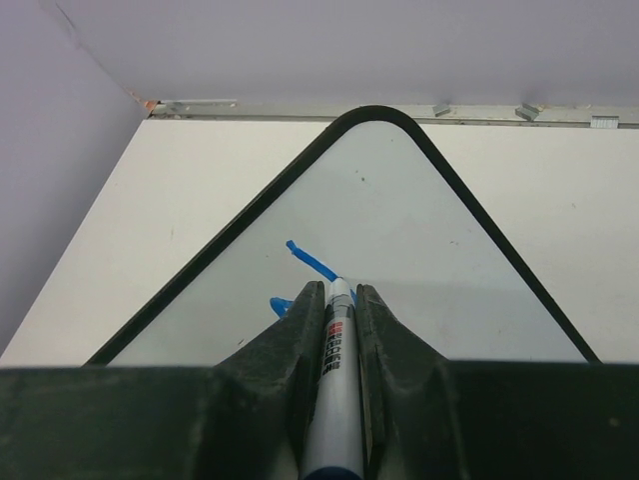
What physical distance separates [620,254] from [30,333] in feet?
2.333

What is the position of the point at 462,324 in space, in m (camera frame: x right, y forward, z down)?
(0.067, 0.198, 0.039)

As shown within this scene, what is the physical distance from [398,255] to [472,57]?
346mm

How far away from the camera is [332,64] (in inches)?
20.80

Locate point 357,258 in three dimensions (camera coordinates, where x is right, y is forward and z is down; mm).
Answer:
(17, 184, 8)

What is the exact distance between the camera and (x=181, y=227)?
58.7 centimetres

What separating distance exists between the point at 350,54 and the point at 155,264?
35.8cm

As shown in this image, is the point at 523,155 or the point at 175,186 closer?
the point at 523,155

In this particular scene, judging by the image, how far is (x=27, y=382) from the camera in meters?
0.034

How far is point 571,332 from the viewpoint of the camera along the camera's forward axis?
0.696 feet

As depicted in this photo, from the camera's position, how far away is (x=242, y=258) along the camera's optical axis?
0.178m

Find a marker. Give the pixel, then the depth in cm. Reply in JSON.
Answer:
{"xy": [338, 340], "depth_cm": 10.7}

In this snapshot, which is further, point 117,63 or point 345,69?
point 117,63

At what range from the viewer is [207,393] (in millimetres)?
34

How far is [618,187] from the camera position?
0.378m

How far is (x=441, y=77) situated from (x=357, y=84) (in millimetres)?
110

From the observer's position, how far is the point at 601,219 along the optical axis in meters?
0.371

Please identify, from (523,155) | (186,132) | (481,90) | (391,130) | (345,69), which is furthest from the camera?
(186,132)
